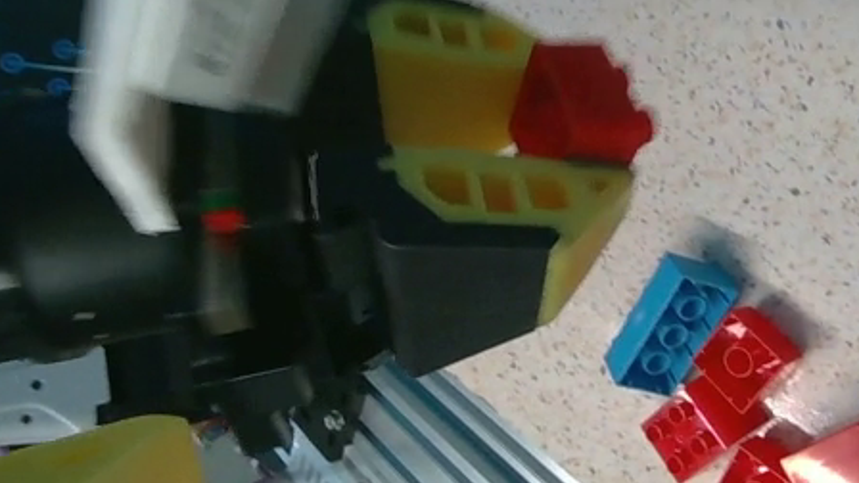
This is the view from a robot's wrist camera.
How far are the fingers' ends from the blue lego at (691, 294)? Reply in plain English.
About 24.7 cm.
